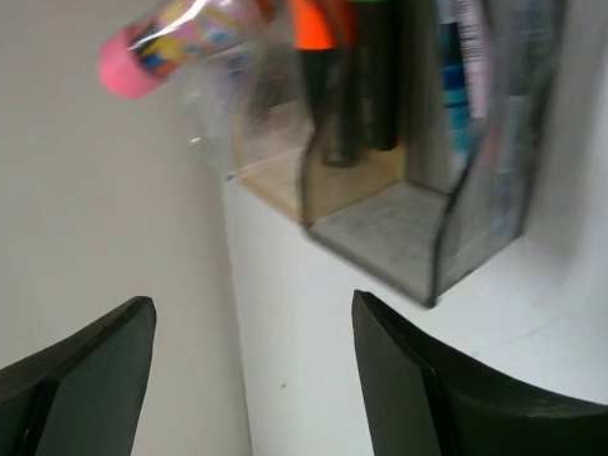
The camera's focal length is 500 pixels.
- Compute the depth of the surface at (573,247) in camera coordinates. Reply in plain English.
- The z-distance from the camera to the surface at (573,247) is 20.3 centimeters.
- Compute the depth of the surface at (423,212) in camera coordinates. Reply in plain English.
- The z-distance from the camera to the surface at (423,212) is 24.1 centimeters.
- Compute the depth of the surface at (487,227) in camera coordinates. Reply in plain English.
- The z-distance from the camera to the surface at (487,227) is 19.6 centimeters.
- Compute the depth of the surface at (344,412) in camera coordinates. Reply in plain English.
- The z-distance from the camera to the surface at (344,412) is 46.6 centimeters.
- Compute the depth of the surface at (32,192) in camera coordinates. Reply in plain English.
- The z-distance from the camera to the surface at (32,192) is 43.5 centimeters.
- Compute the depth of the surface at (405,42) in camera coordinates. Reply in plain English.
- The z-distance from the camera to the surface at (405,42) is 23.2 centimeters.
